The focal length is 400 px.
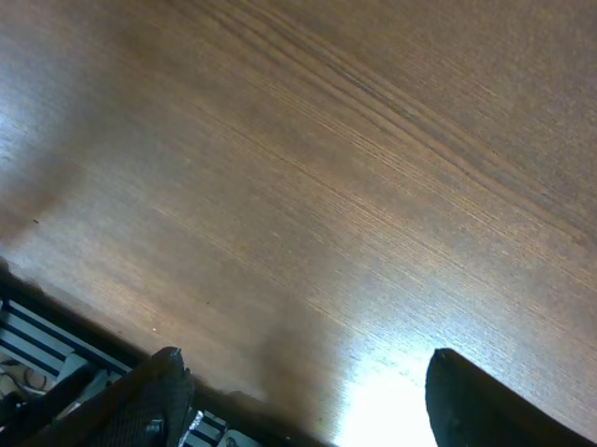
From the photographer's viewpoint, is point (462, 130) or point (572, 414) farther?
point (572, 414)

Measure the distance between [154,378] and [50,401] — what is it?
36.8cm

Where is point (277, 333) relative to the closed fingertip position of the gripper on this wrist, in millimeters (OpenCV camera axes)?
(-22, 74, 305)

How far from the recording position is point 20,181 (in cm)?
40.0

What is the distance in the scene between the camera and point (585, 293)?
14.14 inches

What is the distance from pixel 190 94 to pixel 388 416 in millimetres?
366

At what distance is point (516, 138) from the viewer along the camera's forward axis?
34.1 centimetres

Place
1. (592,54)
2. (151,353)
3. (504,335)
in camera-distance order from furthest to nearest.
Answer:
(151,353)
(504,335)
(592,54)

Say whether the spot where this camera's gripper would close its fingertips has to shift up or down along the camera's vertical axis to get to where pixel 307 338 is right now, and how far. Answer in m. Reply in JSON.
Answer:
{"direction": "down", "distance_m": 0.079}

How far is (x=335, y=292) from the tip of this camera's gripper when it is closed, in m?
0.29

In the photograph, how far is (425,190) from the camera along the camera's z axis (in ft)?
1.18

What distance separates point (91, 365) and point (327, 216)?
279 mm

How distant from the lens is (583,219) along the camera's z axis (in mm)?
347

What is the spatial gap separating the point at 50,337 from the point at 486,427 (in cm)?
45.0

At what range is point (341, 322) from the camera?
1.281 feet

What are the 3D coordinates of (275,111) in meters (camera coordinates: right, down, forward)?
(-0.020, -0.100, 0.360)

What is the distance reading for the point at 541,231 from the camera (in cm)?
35.3

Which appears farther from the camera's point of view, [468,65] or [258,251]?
[258,251]

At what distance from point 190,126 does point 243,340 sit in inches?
8.45

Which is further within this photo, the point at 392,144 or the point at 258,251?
the point at 258,251

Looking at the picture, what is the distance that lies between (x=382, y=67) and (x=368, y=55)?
0.02 m

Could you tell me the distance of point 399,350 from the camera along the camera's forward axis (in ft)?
1.28

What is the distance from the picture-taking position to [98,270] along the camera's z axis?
0.41 m

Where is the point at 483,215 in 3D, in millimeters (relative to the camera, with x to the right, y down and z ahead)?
(165, -7, 356)

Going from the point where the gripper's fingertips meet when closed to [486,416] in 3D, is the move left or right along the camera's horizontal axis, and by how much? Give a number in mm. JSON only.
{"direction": "right", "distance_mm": 30}

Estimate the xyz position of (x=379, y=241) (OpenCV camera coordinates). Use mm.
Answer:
(75, 17, 371)

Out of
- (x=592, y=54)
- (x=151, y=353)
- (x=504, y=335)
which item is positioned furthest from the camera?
(x=151, y=353)
